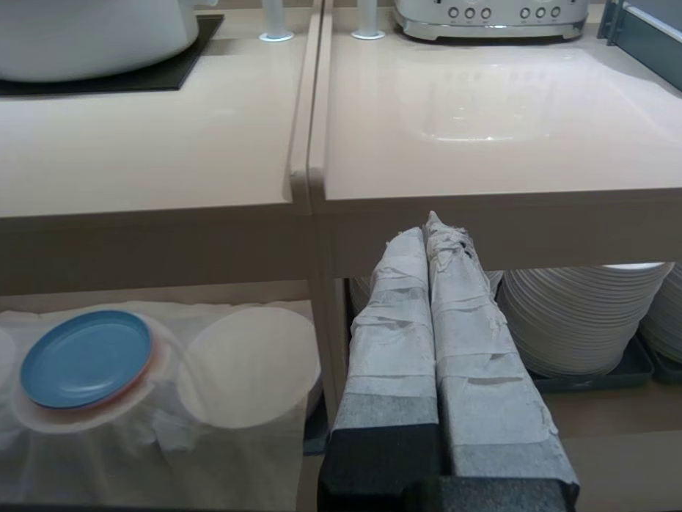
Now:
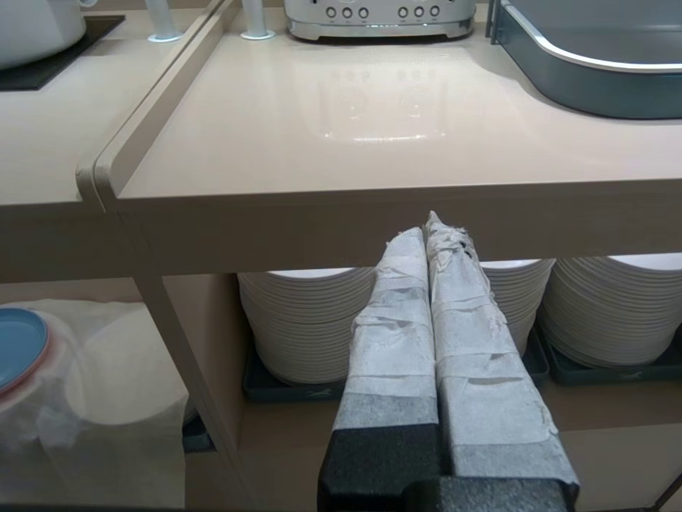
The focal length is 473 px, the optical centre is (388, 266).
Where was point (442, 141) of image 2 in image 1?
[618, 142]
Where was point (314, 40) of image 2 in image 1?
[432, 40]
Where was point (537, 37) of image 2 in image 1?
[681, 36]
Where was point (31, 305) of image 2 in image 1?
[122, 307]
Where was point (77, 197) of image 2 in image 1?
[287, 199]
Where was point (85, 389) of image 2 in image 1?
[198, 391]
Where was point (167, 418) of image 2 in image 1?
[288, 421]
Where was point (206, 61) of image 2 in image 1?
[331, 61]
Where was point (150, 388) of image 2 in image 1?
[264, 390]
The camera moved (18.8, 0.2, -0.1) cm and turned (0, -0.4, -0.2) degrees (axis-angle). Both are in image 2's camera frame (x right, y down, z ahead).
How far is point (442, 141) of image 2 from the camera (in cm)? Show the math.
Match in image 1: (618, 142)
Lens distortion: small
Without the rotation = (618, 142) rotated by (0, 0.4, 0.2) degrees = (623, 142)
Disparity in x = 623 - 442 = 181 px
Pixels from centre = 623 - 388 = 235 px
Depth = (focal length * move right - pixels from centre * move ahead) / disparity = (473 * 18.8 - 235 * (-0.1)) / 181 = (8892.4 - (-23.5)) / 181 = 8915.9 / 181 = 49.3 cm
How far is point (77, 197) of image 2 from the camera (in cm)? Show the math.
Match in image 1: (287, 199)
Lens distortion: small
Without the rotation = (287, 199) rotated by (0, 0.4, 0.2) degrees = (291, 199)
Disparity in x = 291 - 77 = 214 px
Pixels from centre = 291 - 388 = -97 px
Depth = (focal length * move right - pixels from centre * move ahead) / disparity = (473 * 18.8 - (-97) * (-0.1)) / 214 = (8892.4 - 9.7) / 214 = 8882.7 / 214 = 41.5 cm
